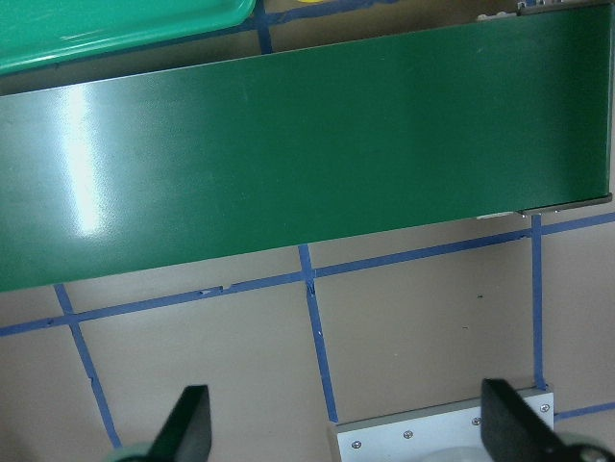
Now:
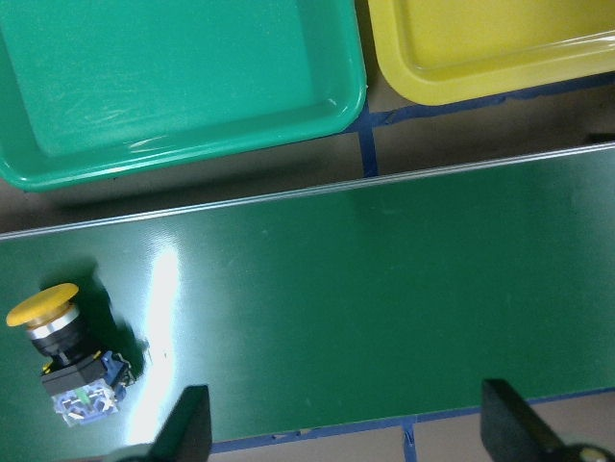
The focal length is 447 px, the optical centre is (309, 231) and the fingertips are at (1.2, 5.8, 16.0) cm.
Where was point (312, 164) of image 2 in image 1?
[220, 55]
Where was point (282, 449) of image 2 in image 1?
[208, 302]
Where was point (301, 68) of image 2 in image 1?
out of view
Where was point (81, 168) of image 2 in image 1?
[27, 55]
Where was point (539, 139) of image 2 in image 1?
[404, 29]
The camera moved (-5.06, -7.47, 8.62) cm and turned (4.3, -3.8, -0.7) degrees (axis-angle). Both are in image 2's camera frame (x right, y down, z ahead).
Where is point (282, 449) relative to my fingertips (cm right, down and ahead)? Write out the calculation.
In image 1: (208, 302)
Lens distortion: small
Corrected for the turn = (208, 302) rotated by (-4.3, 3.8, 0.7) degrees = (236, 335)
Parallax in y = 335 - 449 = -114 px
Pixels from centre = 335 - 231 = 104 px
Depth = (focal length * move down - pixels from centre * move ahead) / parallax = (447 * (-7.47) - 104 * 8.62) / (-114) = (-3339.09 - 896.48) / (-114) = -4235.57 / (-114) = 37.2 cm
Right of the camera = (x - centre x) * depth / focal length = (282 - 309) * 37.2 / 447 = -2.2 cm
Down from the camera = (y - centre y) * depth / focal length = (449 - 231) * 37.2 / 447 = 18.1 cm
From the fingertips = (right, down, depth) - fingertips = (-2.2, 18.1, 37.2) - (1.2, 5.8, 16.0) = (-3.4, 12.3, 21.2) cm
Between the fingers? no
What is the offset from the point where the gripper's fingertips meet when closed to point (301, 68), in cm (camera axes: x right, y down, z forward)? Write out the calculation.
In image 1: out of view, so can't triangulate
Depth ≈ 29.7 cm
Right of the camera = (x - centre x) * depth / focal length = (301 - 309) * 29.7 / 447 = -0.5 cm
Down from the camera = (y - centre y) * depth / focal length = (68 - 231) * 29.7 / 447 = -10.8 cm
From the fingertips = (right, down, depth) - fingertips = (-0.5, -10.8, 29.7) - (1.2, 5.8, 16.0) = (-1.7, -16.6, 13.7) cm
Between the fingers? no
